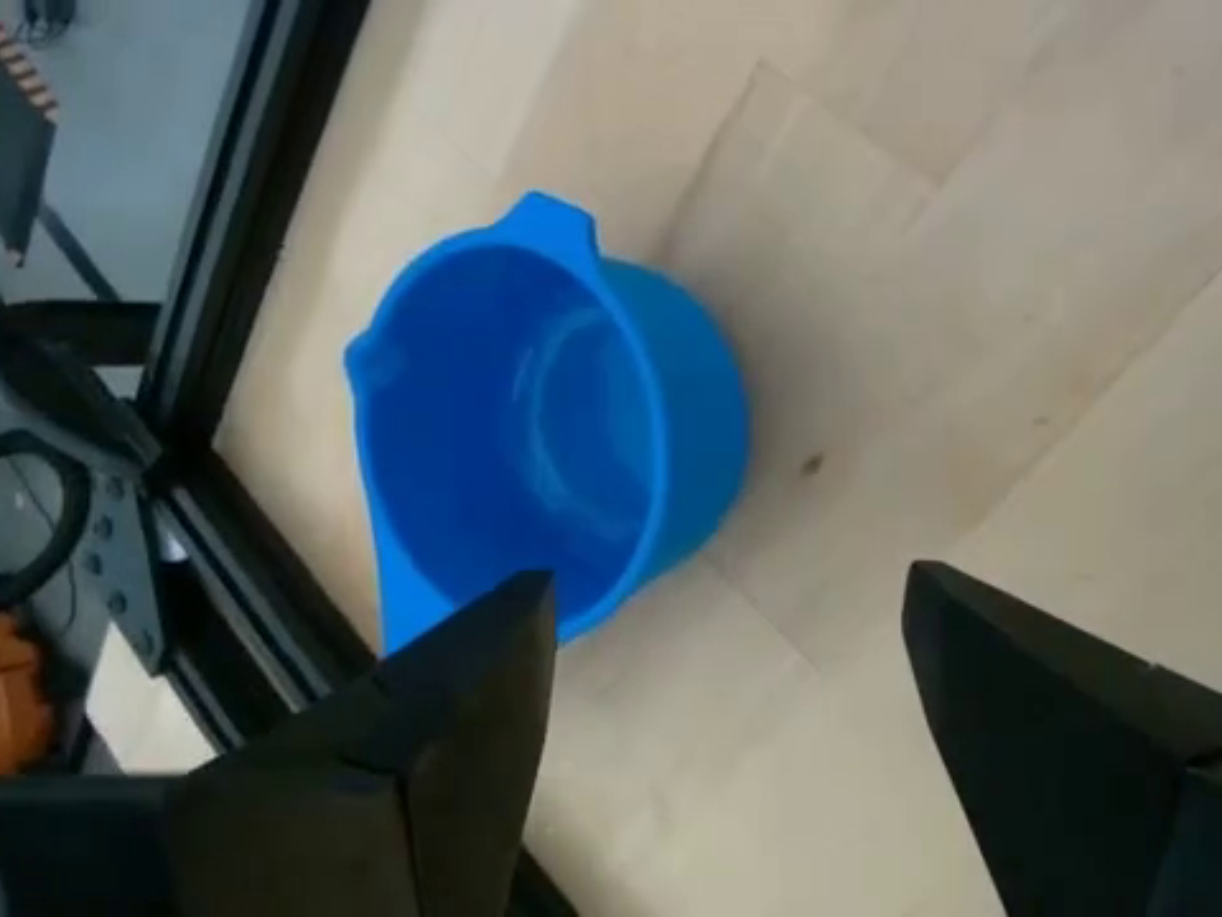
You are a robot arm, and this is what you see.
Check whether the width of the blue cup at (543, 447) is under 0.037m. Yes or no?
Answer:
No
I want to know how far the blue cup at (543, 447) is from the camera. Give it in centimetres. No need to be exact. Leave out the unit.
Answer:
21
